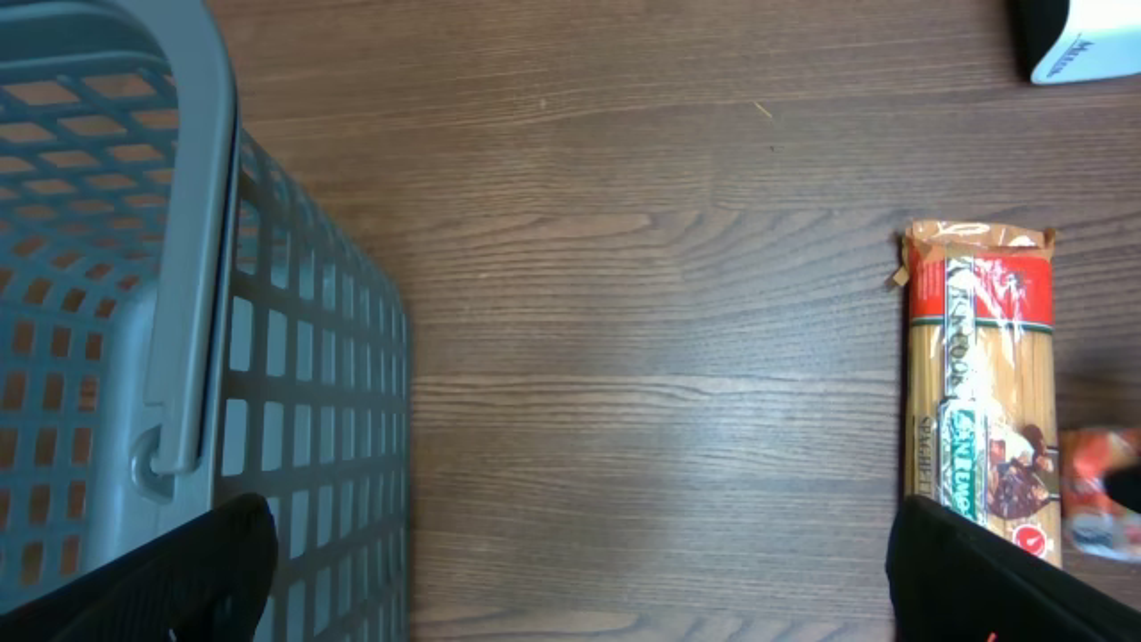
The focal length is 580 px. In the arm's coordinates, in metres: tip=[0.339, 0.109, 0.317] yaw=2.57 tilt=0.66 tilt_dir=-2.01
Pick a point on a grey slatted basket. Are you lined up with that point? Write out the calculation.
Grey slatted basket: pixel (204, 323)
Going straight down, the gripper lands at: (621, 462)
Offset right in the picture ~ -0.106 m
Offset up in the picture ~ 0.045 m
Picture right, in the arm's axes = (cos(yaw), sin(yaw)) = (cos(2.57), sin(2.57)) = (-0.841, 0.541)
Picture up, in the arm's axes = (-sin(yaw), cos(yaw)) = (-0.541, -0.841)
Move = offset right * picture right + offset up * picture up = -0.106 * (-0.841, 0.541) + 0.045 * (-0.541, -0.841) = (0.065, -0.095) m
New position = tip + move = (0.339, 0.109) + (0.065, -0.095) = (0.404, 0.014) m
Distance to move = sqrt(0.065**2 + (-0.095)**2) = 0.115 m
Lined up (within 0.02 m)? 0.115 >= 0.02, so no
